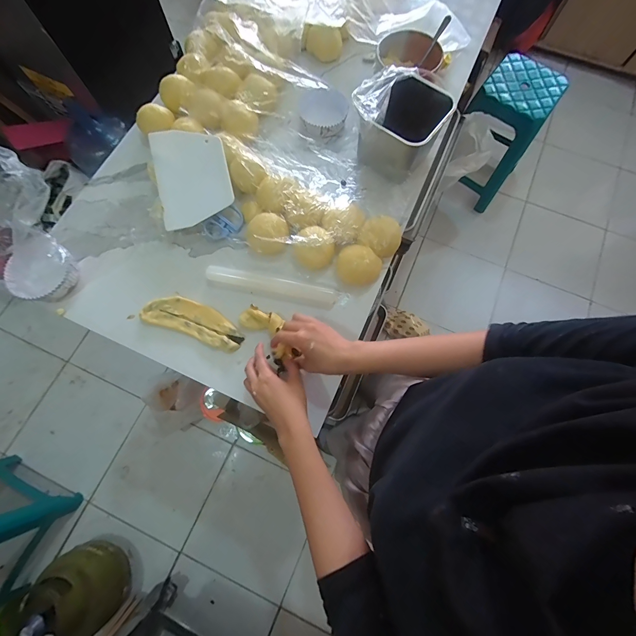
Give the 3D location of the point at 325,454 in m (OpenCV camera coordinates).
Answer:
(0.010, 0.179, 0.406)

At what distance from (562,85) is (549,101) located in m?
0.08

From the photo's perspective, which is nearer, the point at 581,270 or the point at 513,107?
the point at 513,107

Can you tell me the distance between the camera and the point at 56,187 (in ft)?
4.08

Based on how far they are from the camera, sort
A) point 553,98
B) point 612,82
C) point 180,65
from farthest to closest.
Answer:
point 612,82 → point 553,98 → point 180,65

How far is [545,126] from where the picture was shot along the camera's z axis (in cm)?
150.7

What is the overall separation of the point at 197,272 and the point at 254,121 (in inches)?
12.42

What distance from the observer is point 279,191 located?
540 millimetres

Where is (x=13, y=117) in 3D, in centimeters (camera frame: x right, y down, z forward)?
(-129.3, -85.2, 131.0)

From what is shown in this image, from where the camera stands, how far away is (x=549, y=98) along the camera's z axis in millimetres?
1122

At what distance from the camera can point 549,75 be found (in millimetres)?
1143

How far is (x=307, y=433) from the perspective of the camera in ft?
1.36

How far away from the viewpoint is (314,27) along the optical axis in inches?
25.18

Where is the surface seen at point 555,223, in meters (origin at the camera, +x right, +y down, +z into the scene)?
(1.162, -0.461, 1.507)

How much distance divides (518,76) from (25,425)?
88.89 inches

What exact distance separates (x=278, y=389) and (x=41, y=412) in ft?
4.30

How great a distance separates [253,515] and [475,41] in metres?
1.69

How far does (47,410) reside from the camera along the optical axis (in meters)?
1.22

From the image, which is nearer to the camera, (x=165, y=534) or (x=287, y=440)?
(x=287, y=440)

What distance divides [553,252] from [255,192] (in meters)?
1.67

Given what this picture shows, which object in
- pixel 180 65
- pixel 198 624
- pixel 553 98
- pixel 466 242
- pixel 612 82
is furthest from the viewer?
pixel 612 82

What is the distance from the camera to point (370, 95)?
0.52 m

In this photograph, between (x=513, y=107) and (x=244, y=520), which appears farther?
(x=244, y=520)
